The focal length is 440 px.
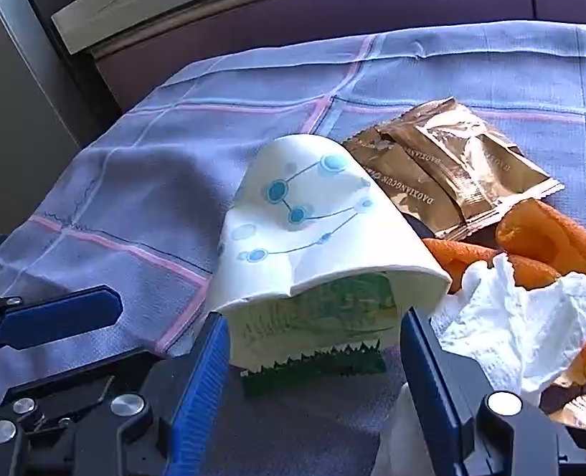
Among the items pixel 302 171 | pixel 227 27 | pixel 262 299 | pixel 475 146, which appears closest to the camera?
pixel 262 299

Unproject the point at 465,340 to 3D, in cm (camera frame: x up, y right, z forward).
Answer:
(-2.7, 4.5, 10.8)

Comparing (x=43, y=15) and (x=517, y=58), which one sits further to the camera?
(x=43, y=15)

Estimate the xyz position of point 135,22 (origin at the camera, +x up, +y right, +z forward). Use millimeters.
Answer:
(344, -260, 619)

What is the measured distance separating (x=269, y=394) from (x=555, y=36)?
28.5 centimetres

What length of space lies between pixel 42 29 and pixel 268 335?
764 millimetres

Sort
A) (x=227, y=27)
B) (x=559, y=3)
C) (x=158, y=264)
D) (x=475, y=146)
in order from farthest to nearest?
(x=227, y=27) > (x=559, y=3) > (x=158, y=264) > (x=475, y=146)

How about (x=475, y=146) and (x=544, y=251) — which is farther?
(x=475, y=146)

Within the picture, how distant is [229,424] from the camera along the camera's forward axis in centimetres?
15.5

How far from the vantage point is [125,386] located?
12.9cm

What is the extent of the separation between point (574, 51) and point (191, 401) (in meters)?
0.294

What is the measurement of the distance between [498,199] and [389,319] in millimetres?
75

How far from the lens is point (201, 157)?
0.271 metres

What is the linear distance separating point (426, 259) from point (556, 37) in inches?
8.98

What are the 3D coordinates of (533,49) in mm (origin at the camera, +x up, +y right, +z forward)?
(126, 161, 244)

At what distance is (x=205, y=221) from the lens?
23.9 centimetres

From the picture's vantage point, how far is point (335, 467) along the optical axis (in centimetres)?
13.1

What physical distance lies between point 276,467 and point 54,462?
0.087 m

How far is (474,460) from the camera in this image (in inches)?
2.68

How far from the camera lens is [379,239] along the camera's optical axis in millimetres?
136

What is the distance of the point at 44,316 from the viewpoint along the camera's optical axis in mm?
164

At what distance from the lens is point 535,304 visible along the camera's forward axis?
0.110 metres

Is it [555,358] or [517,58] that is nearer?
[555,358]
